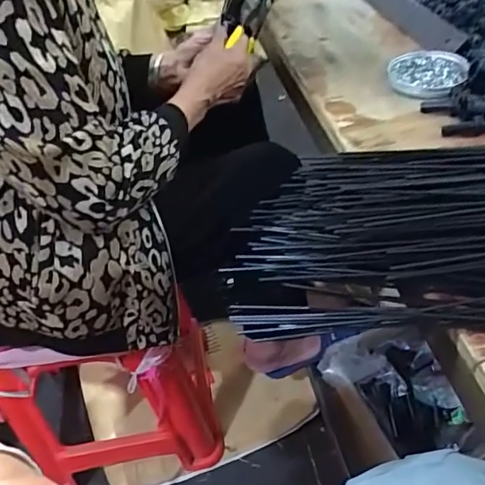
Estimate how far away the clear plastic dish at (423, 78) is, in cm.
57.2
